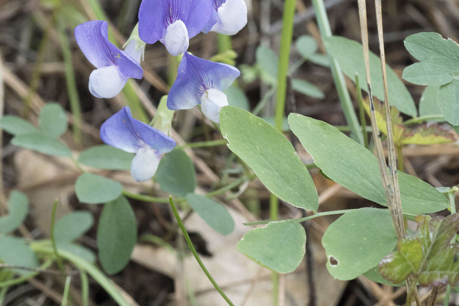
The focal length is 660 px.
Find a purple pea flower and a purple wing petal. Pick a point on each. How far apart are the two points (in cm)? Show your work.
Purple pea flower: pixel (173, 11), depth ≈ 16.2 cm
Purple wing petal: pixel (133, 133), depth ≈ 16.3 cm
Offset in the image plane ≈ 3.2 cm
Depth offset = 16.3 - 16.2 = 0.1 cm
Total distance = √(offset in the image plane² + depth offset²) = √(3.2² + 0.1²) = 3.2 cm
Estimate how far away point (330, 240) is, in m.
0.138
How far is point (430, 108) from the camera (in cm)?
19.4
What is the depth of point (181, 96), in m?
0.160
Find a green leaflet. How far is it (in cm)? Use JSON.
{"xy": [360, 166], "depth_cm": 14.9}
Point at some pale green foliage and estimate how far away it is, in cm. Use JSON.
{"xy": [435, 255], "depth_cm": 13.7}
